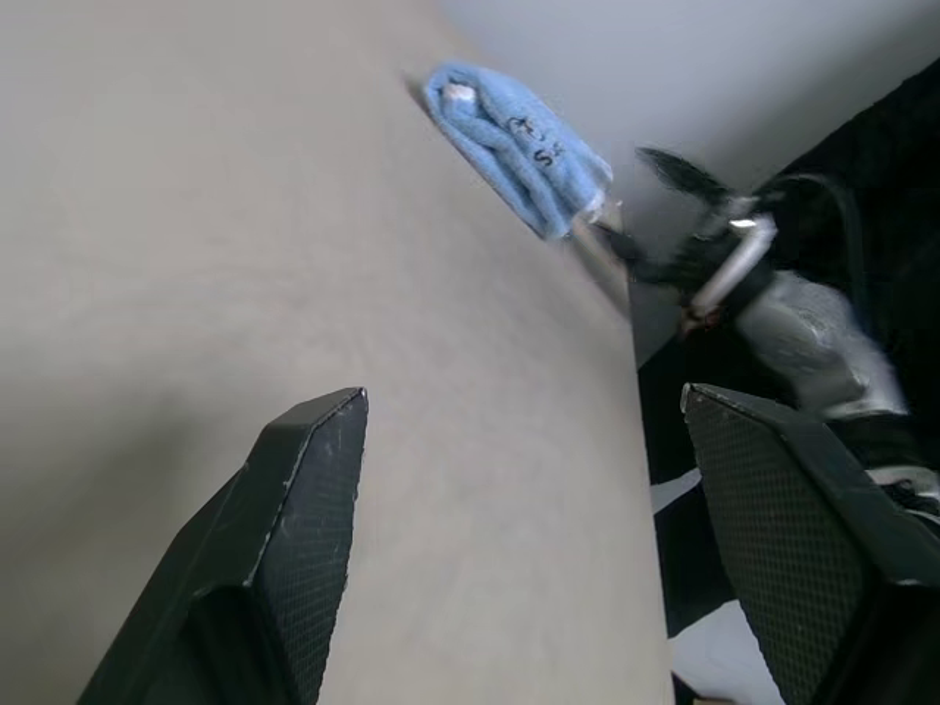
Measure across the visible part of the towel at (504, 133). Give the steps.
Physical size ≈ 15.6 cm
Edges: (437, 69), (593, 218)
Size in pixels = sqrt((593 - 437)^2 + (218 - 69)^2) = 216 px
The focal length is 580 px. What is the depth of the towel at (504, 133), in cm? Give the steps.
Depth = focal length * physical size / size in pixels = 580 * 15.6 / 216 = 41.9 cm
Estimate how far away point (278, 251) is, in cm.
20.2
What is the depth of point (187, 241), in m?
0.176
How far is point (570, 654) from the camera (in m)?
0.194
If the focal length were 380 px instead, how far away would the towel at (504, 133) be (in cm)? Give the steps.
Depth = focal length * physical size / size in pixels = 380 * 15.6 / 216 = 27.4 cm
